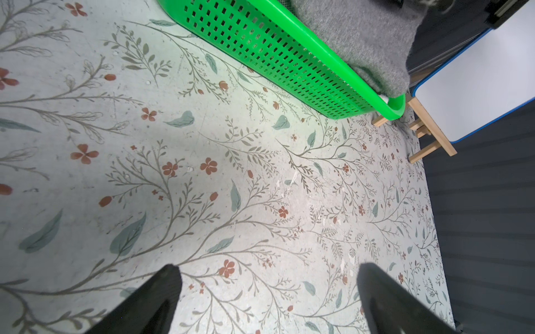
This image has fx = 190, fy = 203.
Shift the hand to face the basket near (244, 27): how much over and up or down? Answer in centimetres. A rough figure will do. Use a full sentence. To face the basket near (244, 27) head-on, the hand should translate 2 centimeters left and 12 centimeters up.
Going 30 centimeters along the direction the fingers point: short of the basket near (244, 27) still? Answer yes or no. No.
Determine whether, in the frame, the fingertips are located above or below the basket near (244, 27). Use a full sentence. The fingertips appear below the basket near (244, 27) in the frame.
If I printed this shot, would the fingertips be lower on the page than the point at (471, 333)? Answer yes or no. No.
